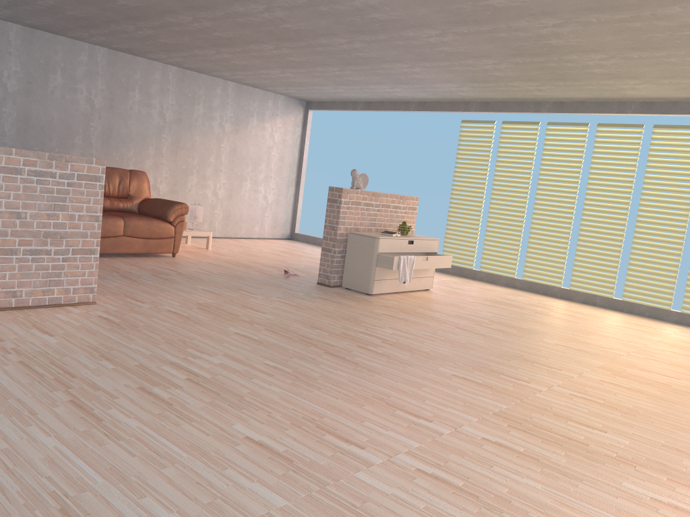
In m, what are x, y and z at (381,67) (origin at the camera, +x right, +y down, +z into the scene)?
(0.42, -2.19, 6.85)

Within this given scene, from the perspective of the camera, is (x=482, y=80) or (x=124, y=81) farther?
(x=124, y=81)

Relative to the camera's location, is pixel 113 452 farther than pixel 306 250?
No

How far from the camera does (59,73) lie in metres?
7.39

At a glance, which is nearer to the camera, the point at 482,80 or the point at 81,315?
the point at 81,315

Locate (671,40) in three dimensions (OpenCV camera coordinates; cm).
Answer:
(247, -165, 452)

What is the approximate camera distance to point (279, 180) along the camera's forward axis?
34.2ft

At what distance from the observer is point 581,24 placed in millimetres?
4419

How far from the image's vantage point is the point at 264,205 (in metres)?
10.3

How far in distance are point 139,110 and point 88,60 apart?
2.93 ft

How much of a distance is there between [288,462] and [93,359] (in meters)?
1.45

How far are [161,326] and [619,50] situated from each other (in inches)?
168

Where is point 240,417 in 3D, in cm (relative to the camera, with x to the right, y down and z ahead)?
(-47, 71, 267)

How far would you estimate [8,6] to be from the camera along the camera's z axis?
6104 mm

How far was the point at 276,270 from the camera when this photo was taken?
7004 mm

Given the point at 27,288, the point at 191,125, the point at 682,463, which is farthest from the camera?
the point at 191,125

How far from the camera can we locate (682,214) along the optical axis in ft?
22.1

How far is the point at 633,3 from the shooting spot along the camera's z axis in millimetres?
3864

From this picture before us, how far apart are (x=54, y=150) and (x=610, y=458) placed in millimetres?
7186

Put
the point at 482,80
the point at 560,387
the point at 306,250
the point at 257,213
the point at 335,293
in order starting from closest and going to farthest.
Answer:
1. the point at 560,387
2. the point at 335,293
3. the point at 482,80
4. the point at 306,250
5. the point at 257,213

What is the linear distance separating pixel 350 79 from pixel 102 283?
14.1 ft

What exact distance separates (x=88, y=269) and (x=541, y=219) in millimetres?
5666

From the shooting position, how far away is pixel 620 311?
7.15 meters
